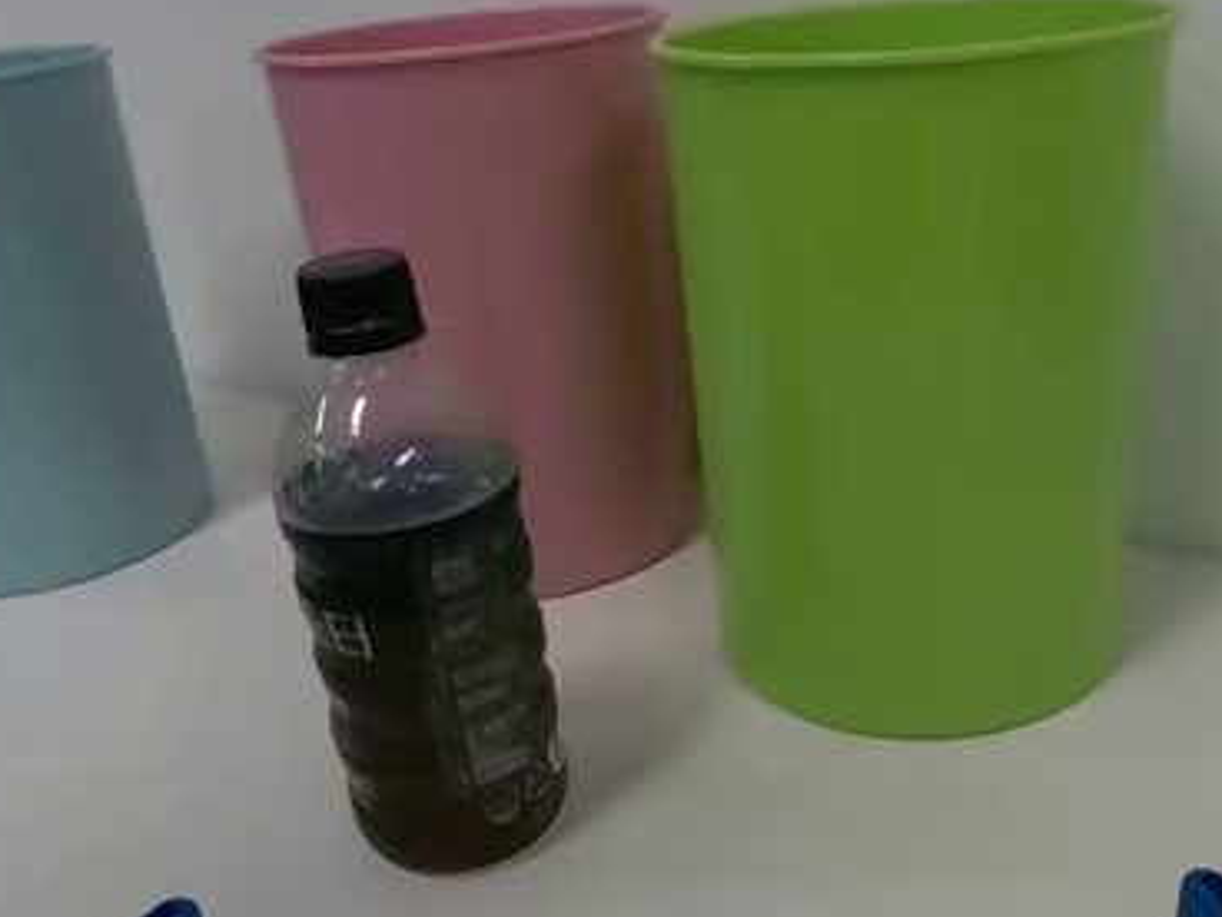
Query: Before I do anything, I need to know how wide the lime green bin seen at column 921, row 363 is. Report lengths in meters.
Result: 0.143 meters, roughly.
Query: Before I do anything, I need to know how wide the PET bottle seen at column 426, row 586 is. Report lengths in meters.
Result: 0.066 meters, roughly.
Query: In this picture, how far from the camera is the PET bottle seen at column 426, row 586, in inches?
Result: Somewhere near 13.9 inches.
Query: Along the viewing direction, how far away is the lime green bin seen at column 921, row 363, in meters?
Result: Roughly 0.379 meters.
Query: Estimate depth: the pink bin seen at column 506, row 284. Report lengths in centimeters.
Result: About 49.2 centimeters from the camera.
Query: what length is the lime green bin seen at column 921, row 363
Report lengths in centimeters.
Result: around 26.8 centimeters
